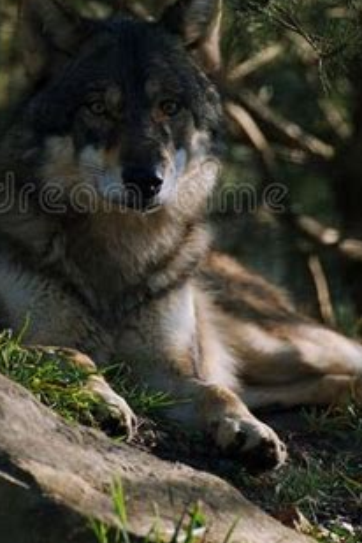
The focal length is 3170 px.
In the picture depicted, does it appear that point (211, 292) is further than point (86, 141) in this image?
Yes

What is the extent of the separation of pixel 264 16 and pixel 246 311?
5.06 metres

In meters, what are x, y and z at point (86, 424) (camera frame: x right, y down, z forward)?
(-0.33, 0.53, 11.05)

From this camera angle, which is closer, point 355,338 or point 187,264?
point 187,264

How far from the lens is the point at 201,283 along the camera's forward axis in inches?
630

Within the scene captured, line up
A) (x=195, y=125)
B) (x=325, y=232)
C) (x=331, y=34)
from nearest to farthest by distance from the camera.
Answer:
(x=331, y=34) < (x=195, y=125) < (x=325, y=232)

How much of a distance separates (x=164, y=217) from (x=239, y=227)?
29.6 ft

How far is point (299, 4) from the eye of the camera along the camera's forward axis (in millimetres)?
11585

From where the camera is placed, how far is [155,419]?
1224cm

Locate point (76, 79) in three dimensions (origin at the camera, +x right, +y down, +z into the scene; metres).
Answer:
(-0.46, -0.84, 13.95)

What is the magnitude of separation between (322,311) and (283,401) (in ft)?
20.9

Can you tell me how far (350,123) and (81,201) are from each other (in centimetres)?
1053

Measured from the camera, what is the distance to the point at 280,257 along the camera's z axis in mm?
23532

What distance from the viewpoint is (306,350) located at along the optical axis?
15.6 meters

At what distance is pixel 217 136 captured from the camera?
14507mm

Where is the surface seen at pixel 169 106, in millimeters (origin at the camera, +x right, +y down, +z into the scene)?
(-50, -726, 13923)

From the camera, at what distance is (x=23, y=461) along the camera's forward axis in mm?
9022

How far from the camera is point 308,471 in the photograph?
11.9 metres

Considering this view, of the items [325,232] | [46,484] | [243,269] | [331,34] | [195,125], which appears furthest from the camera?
[325,232]

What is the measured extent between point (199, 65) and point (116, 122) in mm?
1081

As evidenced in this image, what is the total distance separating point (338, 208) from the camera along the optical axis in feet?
75.6

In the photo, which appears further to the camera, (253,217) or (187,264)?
(253,217)

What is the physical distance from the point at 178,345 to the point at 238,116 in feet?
25.6
